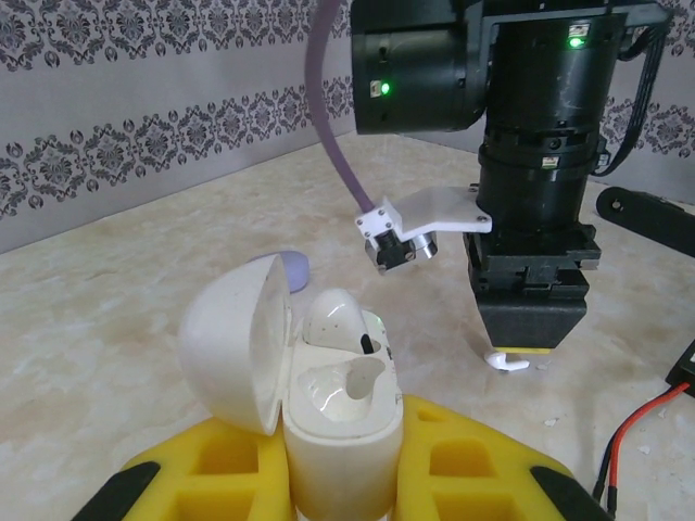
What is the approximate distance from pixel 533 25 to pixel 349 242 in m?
0.31

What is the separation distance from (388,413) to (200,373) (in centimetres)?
3.1

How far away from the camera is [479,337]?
351 millimetres

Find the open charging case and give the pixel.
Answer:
(339, 413)

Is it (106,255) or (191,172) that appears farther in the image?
(191,172)

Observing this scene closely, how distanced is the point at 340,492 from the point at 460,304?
13.20 inches

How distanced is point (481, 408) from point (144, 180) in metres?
0.47

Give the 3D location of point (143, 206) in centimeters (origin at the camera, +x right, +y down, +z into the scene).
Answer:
(-25.2, -6.8, 53.5)

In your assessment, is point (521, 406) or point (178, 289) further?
point (178, 289)

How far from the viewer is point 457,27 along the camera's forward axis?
19.2 cm

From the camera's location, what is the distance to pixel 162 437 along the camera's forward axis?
267mm

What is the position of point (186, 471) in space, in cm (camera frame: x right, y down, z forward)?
(-2.4, 3.2, 6.4)

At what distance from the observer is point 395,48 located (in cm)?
19.5

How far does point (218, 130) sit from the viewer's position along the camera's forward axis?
0.60 m

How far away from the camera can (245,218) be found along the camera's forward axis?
0.52 meters

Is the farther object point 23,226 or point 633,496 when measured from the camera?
point 23,226

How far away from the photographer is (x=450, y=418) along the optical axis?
0.260ft

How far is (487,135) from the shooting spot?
0.23 metres
